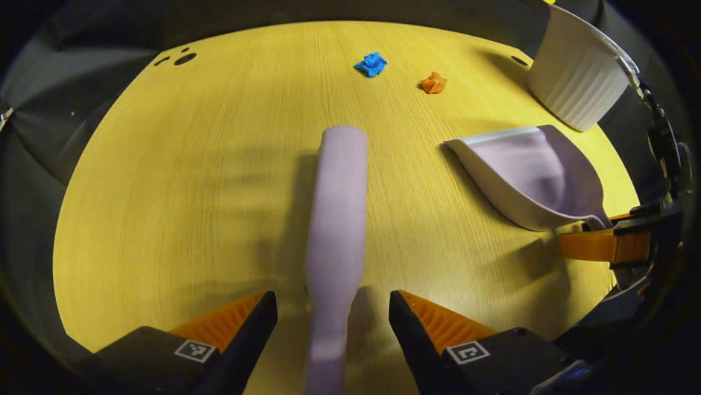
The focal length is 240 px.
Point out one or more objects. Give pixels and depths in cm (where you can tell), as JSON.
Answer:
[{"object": "white ribbed garbage bin", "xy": [576, 76]}, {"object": "lilac small broom", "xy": [336, 214]}, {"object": "wooden table", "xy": [189, 177], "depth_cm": 22.1}, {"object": "blue paper scrap", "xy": [371, 64], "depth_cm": 30.4}, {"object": "orange scrap", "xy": [433, 83], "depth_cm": 29.5}, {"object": "dustpan", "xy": [528, 177]}]

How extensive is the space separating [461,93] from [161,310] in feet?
1.679

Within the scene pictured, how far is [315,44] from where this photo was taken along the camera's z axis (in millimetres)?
366

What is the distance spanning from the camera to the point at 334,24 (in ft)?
1.397

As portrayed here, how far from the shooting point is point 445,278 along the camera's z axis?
0.647 ft

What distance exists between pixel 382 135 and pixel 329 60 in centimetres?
20.2

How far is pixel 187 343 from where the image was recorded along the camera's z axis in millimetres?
63

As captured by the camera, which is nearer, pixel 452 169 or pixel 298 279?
pixel 298 279

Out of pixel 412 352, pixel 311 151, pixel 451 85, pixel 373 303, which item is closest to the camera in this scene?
pixel 412 352

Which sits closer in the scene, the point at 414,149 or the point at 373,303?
the point at 373,303

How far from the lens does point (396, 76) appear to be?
325 millimetres

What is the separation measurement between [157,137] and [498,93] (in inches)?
22.62

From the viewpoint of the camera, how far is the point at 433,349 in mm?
81

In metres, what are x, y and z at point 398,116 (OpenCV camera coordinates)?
(0.063, -0.116, 0.283)

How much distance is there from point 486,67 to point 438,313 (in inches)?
21.47

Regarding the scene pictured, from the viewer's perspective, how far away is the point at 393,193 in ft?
0.761

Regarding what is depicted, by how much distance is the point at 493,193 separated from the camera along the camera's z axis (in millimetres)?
222

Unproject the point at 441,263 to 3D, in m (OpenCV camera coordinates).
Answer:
(0.086, 0.069, 0.204)
